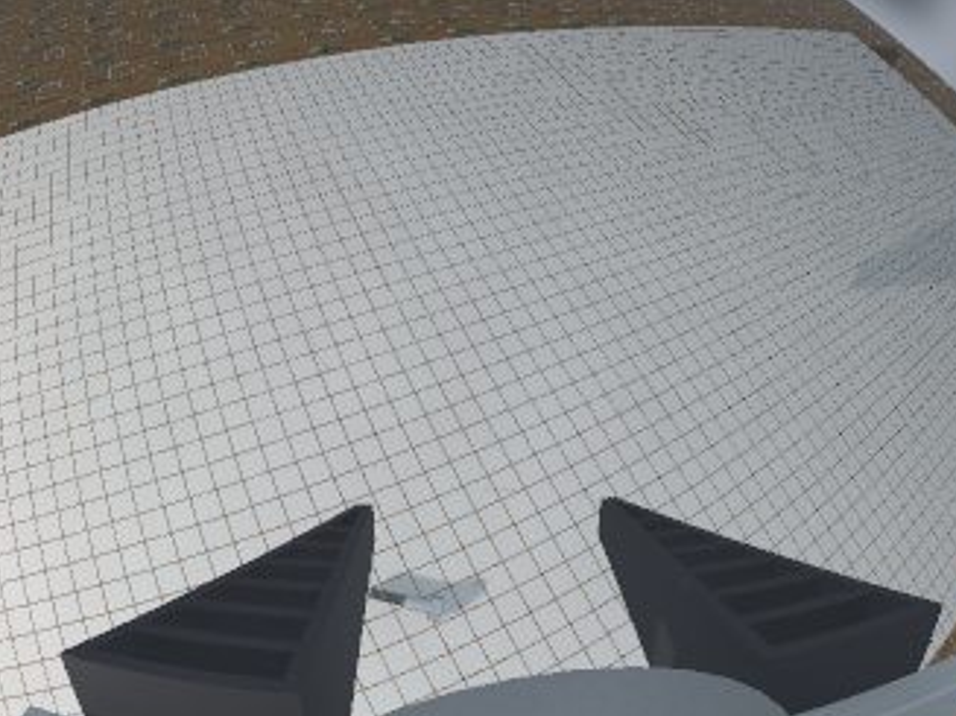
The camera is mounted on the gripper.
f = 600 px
Q1. wrist view, fingers at the surface at (249,261), up or down? Reply in plain English.
A1. Nudge it up.

Q2. wrist view, fingers at the bolt, up or down? Reply in plain English.
A2. Nudge it down.

Q3. wrist view, fingers at the surface at (706,132), up or down? Reply in plain English.
A3. Nudge it up.

Q4. wrist view, fingers at the surface at (369,299), up or down? Reply in plain English.
A4. Nudge it up.

